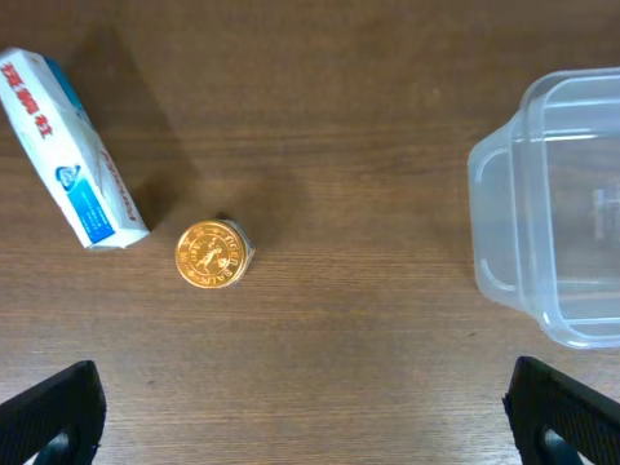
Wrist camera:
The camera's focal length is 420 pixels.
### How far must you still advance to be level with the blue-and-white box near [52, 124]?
The blue-and-white box near [52, 124] is 6.7 in ahead.

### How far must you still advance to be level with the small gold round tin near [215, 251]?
The small gold round tin near [215, 251] is 5.4 in ahead.

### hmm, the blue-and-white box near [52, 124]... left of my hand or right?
My answer: left.

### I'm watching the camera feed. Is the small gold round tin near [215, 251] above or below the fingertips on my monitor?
In the camera image, the small gold round tin near [215, 251] is above the fingertips.

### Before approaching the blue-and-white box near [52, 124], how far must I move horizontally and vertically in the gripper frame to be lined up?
The sideways and vertical offset from the gripper's axis to the blue-and-white box near [52, 124] is 5.8 in to the left and 0.9 in up.

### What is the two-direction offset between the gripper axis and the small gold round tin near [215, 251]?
In gripper coordinates, pointing the fingers straight at the small gold round tin near [215, 251] calls for a shift of 2.1 in to the left and 1.6 in down.

